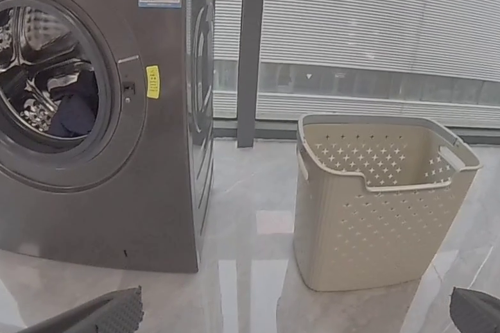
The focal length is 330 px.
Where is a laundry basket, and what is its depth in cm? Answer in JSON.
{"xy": [377, 208], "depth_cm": 61.7}
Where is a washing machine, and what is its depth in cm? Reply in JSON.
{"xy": [57, 183], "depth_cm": 58.7}
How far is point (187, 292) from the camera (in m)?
0.69
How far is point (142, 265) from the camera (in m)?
0.70
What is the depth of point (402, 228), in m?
0.66
